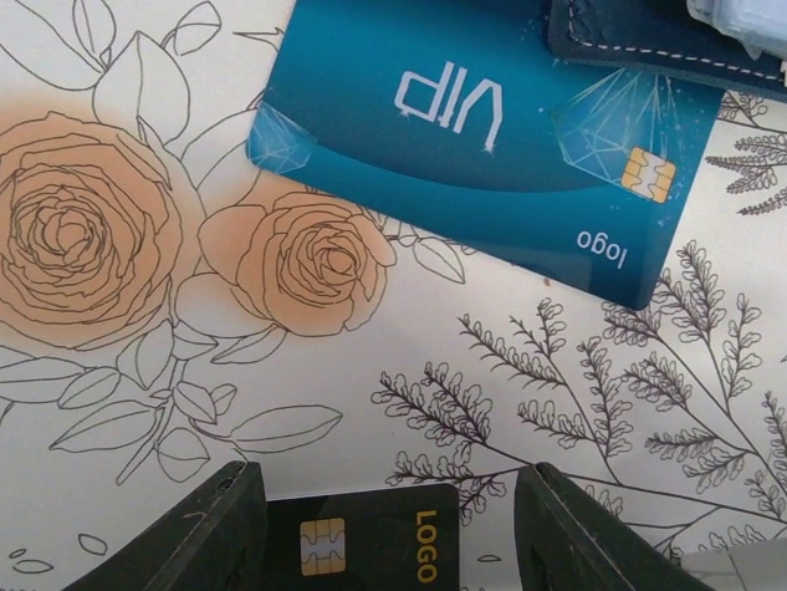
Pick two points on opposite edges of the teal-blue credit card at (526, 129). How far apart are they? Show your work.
Physical size ≈ 8.5 cm
Opposite edges: (285, 38), (687, 191)
Size in the image = √((687 − 285)² + (191 − 38)²) = 430 px
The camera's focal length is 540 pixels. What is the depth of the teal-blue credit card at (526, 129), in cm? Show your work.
Depth = focal length × physical size ÷ size in the image = 540 × 8.5 ÷ 430 = 10.7 cm
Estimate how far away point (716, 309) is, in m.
0.115
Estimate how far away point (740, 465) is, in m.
0.120
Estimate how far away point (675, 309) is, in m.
0.113
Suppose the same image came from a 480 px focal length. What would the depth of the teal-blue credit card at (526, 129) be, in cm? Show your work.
Depth = focal length × physical size ÷ size in the image = 480 × 8.5 ÷ 430 = 9.5 cm
